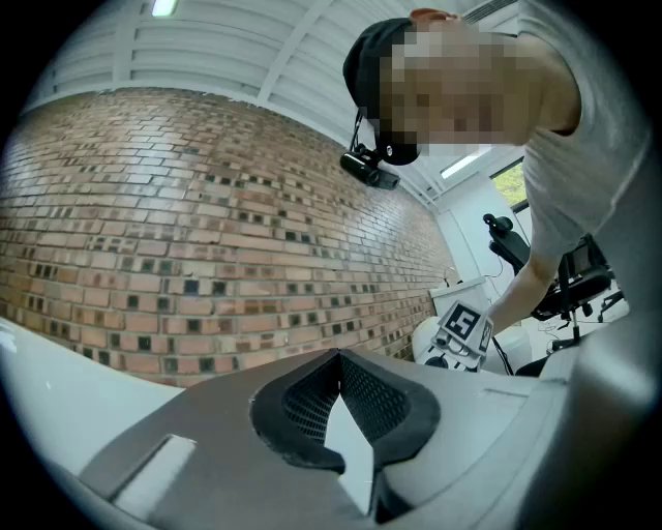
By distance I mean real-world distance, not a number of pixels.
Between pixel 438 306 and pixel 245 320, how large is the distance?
147.9cm

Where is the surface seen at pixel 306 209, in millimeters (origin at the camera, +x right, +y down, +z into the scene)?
(-137, -297, 796)

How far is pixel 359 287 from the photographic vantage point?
80.7 centimetres

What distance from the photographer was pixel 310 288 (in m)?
0.644

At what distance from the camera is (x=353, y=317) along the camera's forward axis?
71.6 centimetres

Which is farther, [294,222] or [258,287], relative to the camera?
[294,222]

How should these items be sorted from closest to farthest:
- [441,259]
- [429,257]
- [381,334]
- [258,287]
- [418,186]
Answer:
1. [258,287]
2. [381,334]
3. [429,257]
4. [441,259]
5. [418,186]

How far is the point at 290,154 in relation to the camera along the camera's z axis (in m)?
0.896

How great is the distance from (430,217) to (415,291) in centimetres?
201.7

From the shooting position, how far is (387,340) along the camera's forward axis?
78.8 centimetres

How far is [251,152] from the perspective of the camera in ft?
2.364

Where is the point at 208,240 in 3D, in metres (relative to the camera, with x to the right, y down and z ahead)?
(-0.444, -0.089, 0.470)

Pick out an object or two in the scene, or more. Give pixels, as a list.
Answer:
- brick wall (155,227)

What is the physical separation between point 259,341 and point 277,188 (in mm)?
703

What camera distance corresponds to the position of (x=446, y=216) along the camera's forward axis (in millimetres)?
2534

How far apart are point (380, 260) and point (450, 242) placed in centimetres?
238.0

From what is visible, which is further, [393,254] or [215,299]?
[393,254]

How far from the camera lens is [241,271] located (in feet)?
1.663
